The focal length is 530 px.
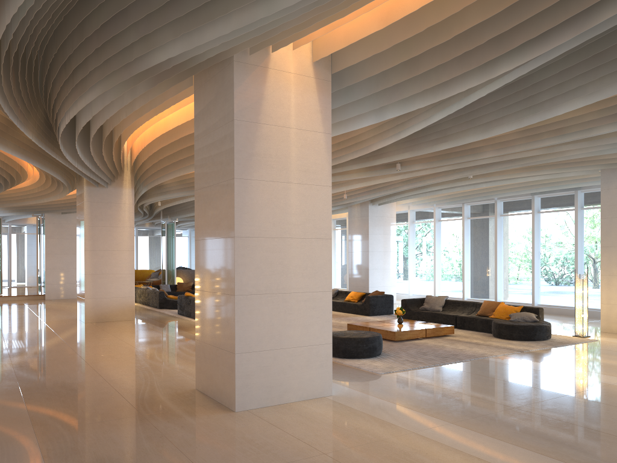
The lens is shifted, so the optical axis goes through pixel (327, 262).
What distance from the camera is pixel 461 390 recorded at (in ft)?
21.7

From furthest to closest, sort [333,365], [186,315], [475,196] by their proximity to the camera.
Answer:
[475,196]
[186,315]
[333,365]

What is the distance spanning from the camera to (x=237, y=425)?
527 centimetres

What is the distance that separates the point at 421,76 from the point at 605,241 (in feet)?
25.0

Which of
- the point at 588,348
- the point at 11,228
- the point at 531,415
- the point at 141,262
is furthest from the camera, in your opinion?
the point at 141,262

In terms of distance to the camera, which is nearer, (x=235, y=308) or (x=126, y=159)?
(x=235, y=308)

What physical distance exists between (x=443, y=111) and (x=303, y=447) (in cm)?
467

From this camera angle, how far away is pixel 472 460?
4337 mm

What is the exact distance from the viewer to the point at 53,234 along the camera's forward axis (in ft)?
71.9

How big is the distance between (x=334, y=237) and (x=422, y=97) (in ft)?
61.5

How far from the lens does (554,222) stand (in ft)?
51.4

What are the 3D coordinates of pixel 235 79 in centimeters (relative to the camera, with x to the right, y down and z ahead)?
(-97, -195, 570)

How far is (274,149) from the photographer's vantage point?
596 cm

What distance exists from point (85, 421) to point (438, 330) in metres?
7.24

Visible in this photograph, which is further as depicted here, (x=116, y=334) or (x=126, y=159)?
(x=126, y=159)

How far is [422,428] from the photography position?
5.14 meters

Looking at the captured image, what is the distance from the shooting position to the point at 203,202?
6.48 metres

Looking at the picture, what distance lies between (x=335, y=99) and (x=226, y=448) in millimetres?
4676

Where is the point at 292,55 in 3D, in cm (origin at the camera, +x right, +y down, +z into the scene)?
(-39, -236, 608)

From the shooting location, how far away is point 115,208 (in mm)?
14150

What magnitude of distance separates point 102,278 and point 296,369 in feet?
31.6

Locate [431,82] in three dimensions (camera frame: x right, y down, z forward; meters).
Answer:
(1.19, -2.03, 6.06)

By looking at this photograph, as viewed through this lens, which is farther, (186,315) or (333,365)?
(186,315)
